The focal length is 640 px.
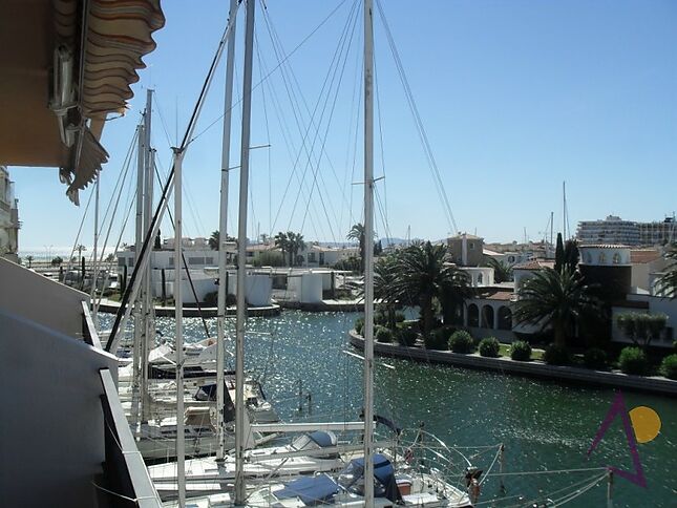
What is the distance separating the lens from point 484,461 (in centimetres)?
1906

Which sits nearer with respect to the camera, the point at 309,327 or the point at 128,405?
the point at 128,405

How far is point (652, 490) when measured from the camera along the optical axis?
1678 centimetres

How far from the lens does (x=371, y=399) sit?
383 inches

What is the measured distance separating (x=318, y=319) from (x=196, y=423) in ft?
123

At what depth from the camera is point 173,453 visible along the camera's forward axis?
1739cm

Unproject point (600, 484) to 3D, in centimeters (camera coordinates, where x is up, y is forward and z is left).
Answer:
(-614, 1709, -700)

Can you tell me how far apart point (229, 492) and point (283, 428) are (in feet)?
7.33

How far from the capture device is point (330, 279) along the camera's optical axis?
71250 mm

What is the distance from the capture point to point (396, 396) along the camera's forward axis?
27.2 m

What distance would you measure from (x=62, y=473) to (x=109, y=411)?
3.42ft

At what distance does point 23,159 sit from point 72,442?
14.7 ft

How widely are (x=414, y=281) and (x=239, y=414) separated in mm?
26378

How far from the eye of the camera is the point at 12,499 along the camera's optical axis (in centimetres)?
478

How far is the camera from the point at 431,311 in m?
39.0

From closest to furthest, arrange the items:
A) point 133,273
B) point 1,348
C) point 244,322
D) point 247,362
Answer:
1. point 1,348
2. point 133,273
3. point 244,322
4. point 247,362

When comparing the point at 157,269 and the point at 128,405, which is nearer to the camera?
the point at 128,405

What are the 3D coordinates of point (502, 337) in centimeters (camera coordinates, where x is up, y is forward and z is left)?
(-500, 3841, -981)

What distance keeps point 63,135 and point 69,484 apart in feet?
9.30

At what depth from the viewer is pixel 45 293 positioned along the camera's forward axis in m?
8.57

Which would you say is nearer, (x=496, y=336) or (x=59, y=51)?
(x=59, y=51)

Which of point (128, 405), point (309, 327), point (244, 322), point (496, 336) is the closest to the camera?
point (244, 322)

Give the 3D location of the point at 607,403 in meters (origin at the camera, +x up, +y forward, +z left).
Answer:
(-6.02, 25.81, -10.82)
